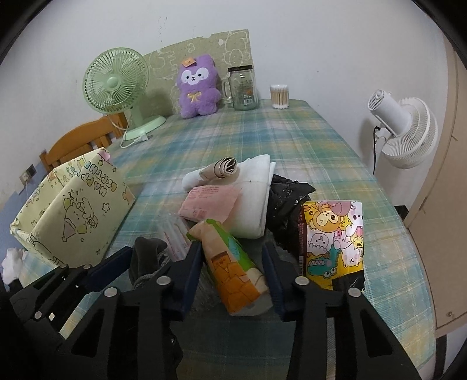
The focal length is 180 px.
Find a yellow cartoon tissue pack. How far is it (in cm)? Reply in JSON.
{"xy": [242, 288], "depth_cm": 8.7}
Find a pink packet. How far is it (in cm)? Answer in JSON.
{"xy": [210, 201], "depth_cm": 16.8}
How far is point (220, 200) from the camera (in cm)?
16.2
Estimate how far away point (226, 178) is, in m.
0.18
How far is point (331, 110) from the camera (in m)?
0.55
